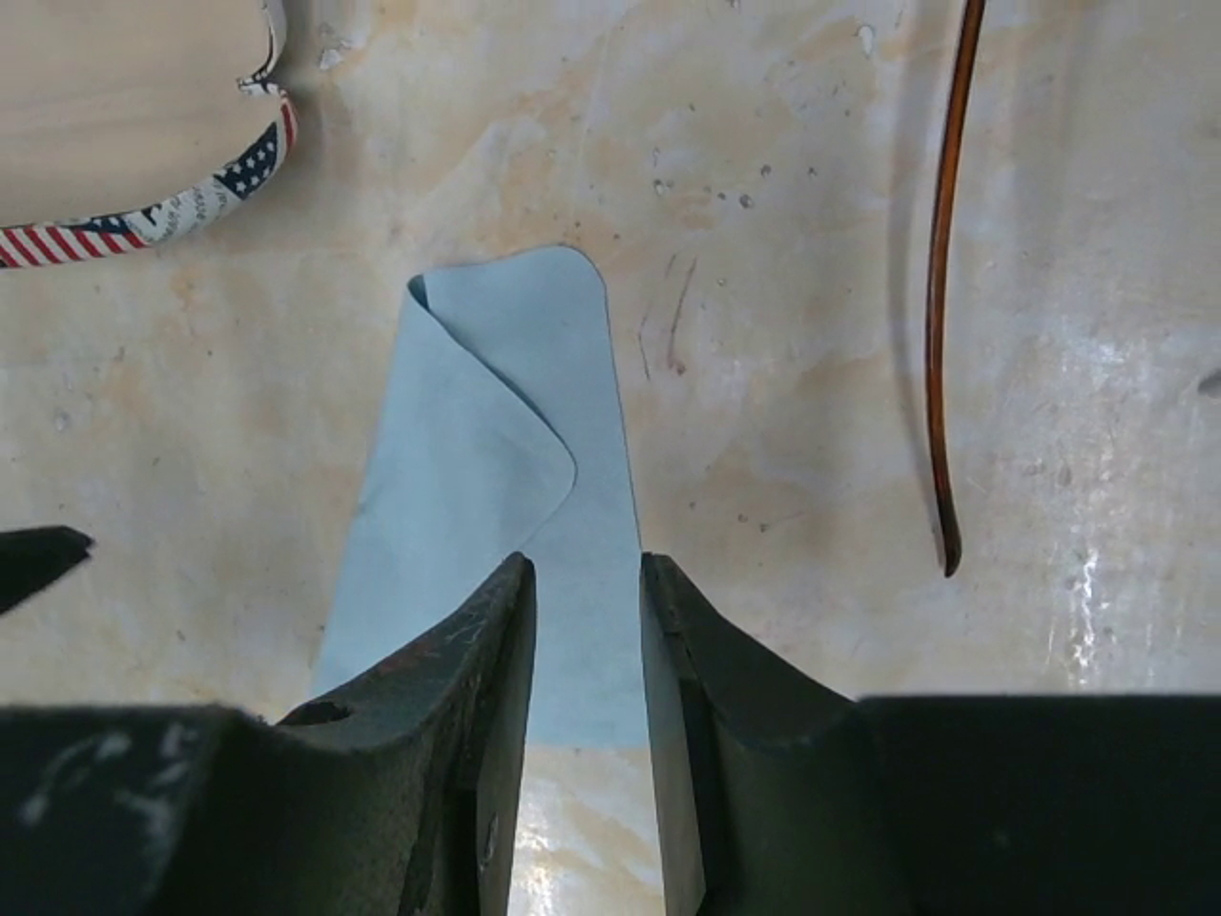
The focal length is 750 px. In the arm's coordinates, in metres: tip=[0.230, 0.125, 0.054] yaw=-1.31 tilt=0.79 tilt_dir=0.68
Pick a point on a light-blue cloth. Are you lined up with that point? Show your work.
Light-blue cloth: pixel (498, 458)
Where the gripper would land if it went straight down: (661, 517)
Offset right in the image ≈ -0.048 m
Offset up in the image ≈ 0.012 m
Image right, in the arm's axes = (cos(yaw), sin(yaw)) = (cos(-1.31), sin(-1.31)) = (0.258, -0.966)
Image up, in the arm's axes = (-sin(yaw), cos(yaw)) = (0.966, 0.258)
Move = offset right · image right + offset up · image up = -0.048 · (0.258, -0.966) + 0.012 · (0.966, 0.258) = (-0.001, 0.049) m
Goal = tip + move = (0.230, 0.125) + (-0.001, 0.049) = (0.229, 0.174) m
Distance to move = √((-0.001)² + 0.049²) = 0.049 m
Lined up (within 0.02 m)? 0.049 ≥ 0.02, so no
